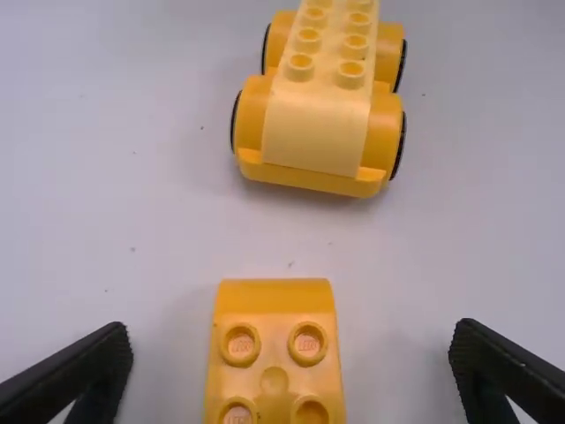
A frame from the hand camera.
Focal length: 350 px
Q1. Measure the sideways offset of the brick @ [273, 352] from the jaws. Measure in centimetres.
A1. From here, 0.5 cm to the left.

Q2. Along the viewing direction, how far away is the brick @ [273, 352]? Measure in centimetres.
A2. The depth is 8.4 cm.

